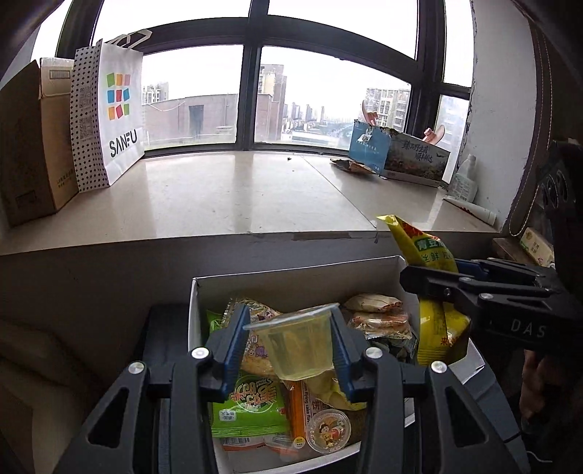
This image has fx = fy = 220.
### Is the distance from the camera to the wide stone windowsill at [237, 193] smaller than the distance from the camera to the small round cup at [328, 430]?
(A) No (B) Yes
A

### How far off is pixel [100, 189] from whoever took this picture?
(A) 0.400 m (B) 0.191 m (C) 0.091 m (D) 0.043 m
A

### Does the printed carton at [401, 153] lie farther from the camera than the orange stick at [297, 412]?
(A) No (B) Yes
B

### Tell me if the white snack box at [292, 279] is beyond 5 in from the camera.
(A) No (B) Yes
B

